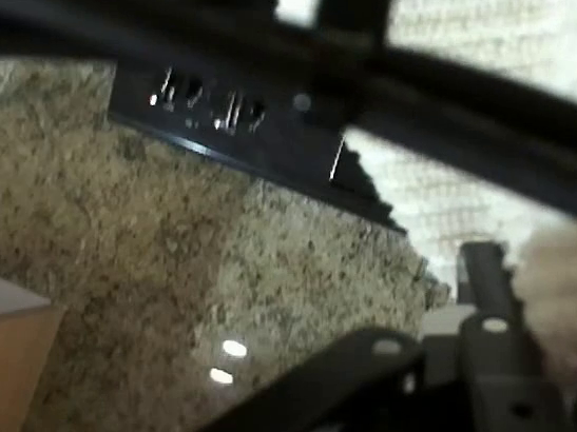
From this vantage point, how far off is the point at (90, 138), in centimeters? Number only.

92.9

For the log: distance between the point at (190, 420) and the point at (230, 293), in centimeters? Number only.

15.8

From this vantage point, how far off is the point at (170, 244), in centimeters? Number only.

90.3

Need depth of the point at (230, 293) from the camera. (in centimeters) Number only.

88.2

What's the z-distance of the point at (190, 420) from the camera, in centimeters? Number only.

90.5

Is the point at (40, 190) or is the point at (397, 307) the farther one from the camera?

point at (40, 190)

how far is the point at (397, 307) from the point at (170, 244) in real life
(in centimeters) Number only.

27.0

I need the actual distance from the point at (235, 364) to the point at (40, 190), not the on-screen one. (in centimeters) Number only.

31.1

